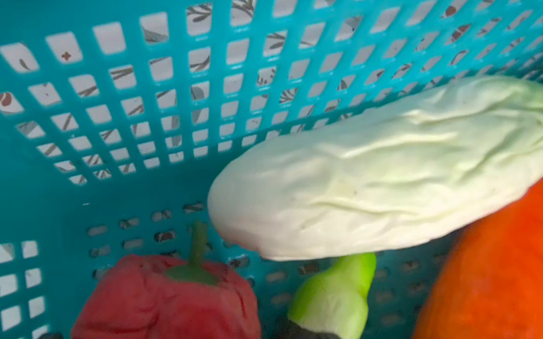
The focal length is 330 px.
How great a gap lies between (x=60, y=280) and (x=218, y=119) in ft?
0.307

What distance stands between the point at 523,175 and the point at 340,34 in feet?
0.259

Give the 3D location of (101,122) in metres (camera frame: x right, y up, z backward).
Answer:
(-0.054, 0.014, -0.094)

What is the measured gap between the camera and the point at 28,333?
0.350ft

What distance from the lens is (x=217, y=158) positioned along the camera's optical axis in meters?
0.140

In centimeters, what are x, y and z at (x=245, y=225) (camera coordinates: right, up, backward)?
(-1.1, -1.9, -11.9)

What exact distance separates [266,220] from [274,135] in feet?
0.124

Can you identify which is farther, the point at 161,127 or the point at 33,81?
the point at 161,127

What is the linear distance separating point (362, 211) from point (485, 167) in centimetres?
4.4

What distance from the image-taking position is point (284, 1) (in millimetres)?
86

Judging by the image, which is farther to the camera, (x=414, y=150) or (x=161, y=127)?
(x=414, y=150)

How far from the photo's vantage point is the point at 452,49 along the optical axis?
133 mm

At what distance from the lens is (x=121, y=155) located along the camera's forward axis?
115mm

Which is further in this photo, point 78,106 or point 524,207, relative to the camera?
point 524,207

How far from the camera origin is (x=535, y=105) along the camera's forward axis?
0.142m

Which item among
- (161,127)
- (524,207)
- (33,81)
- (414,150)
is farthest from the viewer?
(524,207)

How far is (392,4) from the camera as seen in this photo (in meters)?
0.097

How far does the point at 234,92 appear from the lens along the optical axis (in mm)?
107

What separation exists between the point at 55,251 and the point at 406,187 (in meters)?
0.139

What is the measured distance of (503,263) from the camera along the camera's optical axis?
146 millimetres

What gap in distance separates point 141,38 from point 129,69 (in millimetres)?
13

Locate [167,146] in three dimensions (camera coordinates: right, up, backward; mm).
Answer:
(-41, 8, -121)

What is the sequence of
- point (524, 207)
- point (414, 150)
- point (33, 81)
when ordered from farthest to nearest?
point (524, 207), point (414, 150), point (33, 81)
